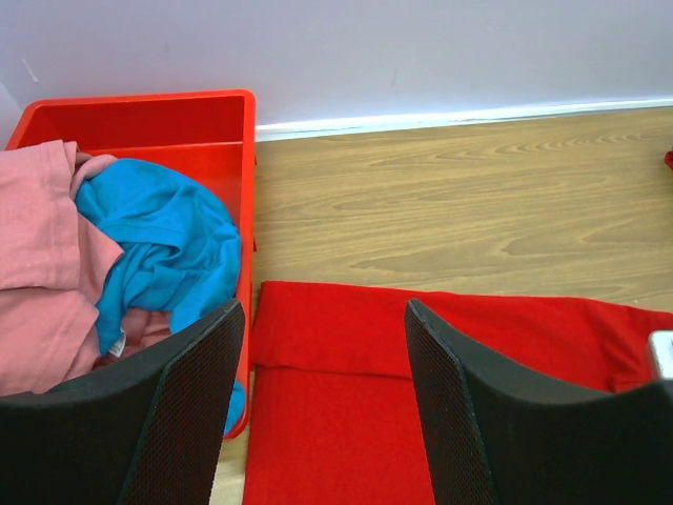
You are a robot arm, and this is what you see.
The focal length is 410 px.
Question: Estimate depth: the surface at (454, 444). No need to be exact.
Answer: ~9 cm.

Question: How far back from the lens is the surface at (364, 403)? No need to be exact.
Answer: ~40 cm.

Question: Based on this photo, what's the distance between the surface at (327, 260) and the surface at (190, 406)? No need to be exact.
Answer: ~40 cm.

